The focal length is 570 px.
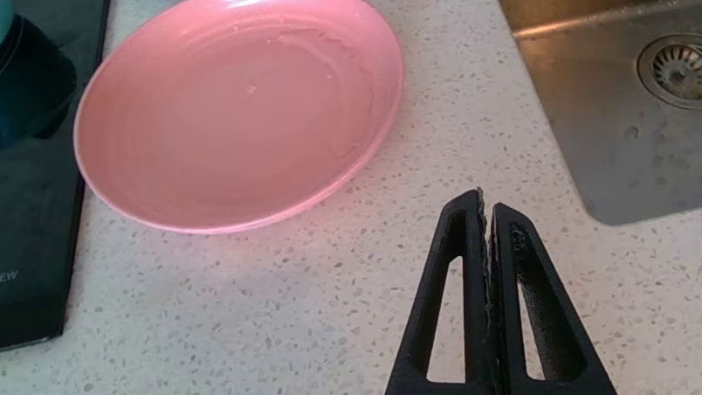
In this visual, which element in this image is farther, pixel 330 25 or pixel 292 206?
pixel 330 25

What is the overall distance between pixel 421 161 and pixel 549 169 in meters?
0.075

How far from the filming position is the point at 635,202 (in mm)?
518

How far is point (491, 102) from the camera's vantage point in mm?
351

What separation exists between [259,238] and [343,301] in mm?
65

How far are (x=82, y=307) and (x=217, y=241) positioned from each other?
0.080 m

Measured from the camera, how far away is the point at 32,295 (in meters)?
0.334

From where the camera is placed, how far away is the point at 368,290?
0.296 m

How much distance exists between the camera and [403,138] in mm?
347

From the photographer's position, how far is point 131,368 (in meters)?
0.300

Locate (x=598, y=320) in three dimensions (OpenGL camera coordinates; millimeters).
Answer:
(121, -60, -260)

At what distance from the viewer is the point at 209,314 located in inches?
12.11

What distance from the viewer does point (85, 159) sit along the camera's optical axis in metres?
0.345

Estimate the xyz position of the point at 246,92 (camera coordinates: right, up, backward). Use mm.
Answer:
(-66, 68, -386)

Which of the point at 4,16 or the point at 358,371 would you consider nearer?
the point at 358,371

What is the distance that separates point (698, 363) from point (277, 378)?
20.2 centimetres

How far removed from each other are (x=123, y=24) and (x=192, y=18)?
71 mm

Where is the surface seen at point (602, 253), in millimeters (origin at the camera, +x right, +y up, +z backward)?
(131, -29, -280)

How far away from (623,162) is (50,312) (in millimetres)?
497

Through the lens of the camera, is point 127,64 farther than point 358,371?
Yes

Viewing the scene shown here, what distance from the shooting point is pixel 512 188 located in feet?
1.030
